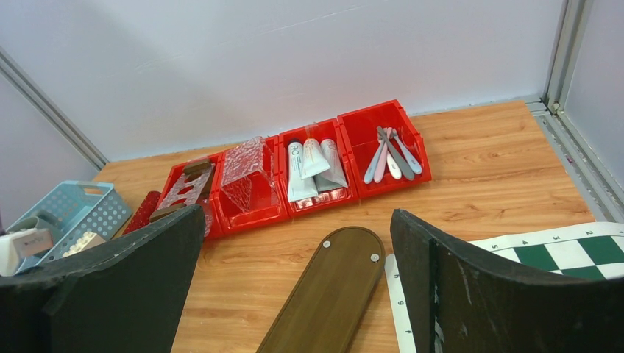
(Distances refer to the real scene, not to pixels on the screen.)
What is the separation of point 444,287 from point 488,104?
2.272 ft

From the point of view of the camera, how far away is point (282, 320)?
1.338 ft

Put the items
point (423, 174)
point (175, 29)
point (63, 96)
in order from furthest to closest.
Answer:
point (63, 96)
point (175, 29)
point (423, 174)

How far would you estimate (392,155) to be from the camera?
21.58 inches

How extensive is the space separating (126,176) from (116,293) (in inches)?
35.89

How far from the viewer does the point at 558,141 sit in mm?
538

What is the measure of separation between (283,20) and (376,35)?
0.18 metres

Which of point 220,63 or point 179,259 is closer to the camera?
point 179,259

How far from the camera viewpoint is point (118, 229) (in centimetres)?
70.1

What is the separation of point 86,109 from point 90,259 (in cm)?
96.4

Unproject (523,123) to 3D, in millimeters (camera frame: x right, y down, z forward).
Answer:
(392, -95, 572)

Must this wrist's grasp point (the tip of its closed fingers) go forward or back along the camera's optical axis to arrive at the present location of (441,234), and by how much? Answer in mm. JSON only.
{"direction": "back", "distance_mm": 46}

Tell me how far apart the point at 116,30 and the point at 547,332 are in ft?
2.80

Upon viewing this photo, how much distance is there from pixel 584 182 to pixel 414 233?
1.716 feet

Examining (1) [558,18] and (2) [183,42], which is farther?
(2) [183,42]

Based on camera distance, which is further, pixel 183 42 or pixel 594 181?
pixel 183 42

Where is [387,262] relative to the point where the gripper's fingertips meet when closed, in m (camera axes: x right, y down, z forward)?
(0.118, 0.106, 0.299)

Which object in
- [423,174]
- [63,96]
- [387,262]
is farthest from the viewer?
[63,96]

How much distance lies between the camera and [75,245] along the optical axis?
59.8 centimetres

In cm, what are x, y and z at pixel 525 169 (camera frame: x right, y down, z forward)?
(34.3, -0.9, 49.6)

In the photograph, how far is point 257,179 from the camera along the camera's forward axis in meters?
0.55

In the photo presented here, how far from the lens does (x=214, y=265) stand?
0.54 meters

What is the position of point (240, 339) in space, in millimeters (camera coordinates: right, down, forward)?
(-94, 227, 434)

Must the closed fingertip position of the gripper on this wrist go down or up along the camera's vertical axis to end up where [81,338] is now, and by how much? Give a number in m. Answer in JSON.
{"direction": "down", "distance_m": 0.019}

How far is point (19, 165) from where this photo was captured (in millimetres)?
786

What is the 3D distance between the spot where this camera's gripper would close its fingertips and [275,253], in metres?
0.39

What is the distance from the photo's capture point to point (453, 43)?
1.959ft
